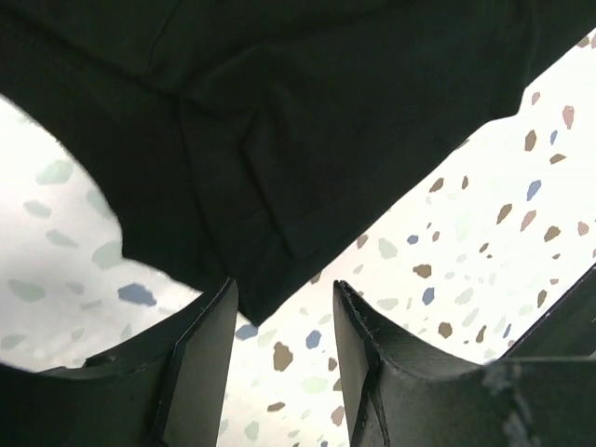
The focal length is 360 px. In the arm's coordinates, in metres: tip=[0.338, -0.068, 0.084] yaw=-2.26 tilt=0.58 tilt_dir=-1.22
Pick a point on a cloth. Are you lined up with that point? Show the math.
Cloth: at (262, 129)
Spot straight below the gripper: (251, 231)
Gap right in the picture ≈ 0.007 m
Gap up in the picture ≈ 0.056 m
Picture right, in the arm's axes = (cos(yaw), sin(yaw)) = (cos(-2.26), sin(-2.26)) = (-0.636, -0.772)
Picture up, in the arm's axes = (-sin(yaw), cos(yaw)) = (0.772, -0.636)
Move = gap right · picture right + gap up · picture up = 0.007 · (-0.636, -0.772) + 0.056 · (0.772, -0.636) = (0.039, -0.041) m
New position = tip + move = (0.338, -0.068) + (0.039, -0.041) = (0.377, -0.109) m
Distance to move = √(0.039² + (-0.041)²) = 0.057 m
Lined up (within 0.02 m)? 0.057 ≥ 0.02, so no
